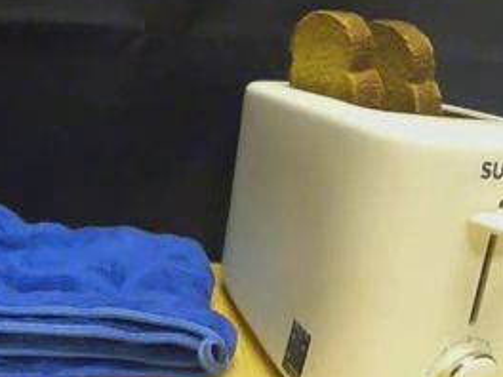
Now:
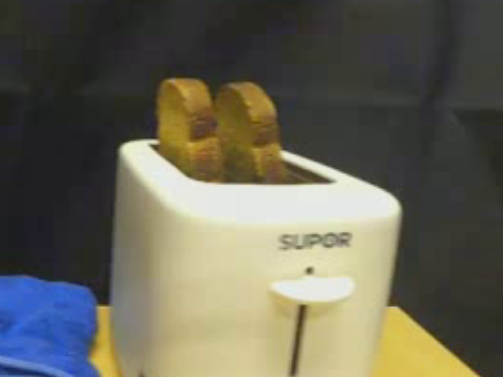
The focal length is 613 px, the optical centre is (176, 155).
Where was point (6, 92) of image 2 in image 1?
[119, 29]
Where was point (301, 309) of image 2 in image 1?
[491, 245]
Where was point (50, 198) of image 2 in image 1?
[155, 146]
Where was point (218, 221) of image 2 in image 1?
[416, 147]
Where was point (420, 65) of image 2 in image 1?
out of view
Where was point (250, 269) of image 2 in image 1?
[446, 201]
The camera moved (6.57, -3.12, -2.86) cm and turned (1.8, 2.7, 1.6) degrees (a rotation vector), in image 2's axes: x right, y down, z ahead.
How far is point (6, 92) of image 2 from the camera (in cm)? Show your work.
In image 1: (119, 29)
Lens distortion: too large to triangulate
Depth by eye: about 44.8 cm
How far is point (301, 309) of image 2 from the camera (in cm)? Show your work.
In image 1: (491, 245)
Lens distortion: too large to triangulate
Depth by eye: about 26.9 cm
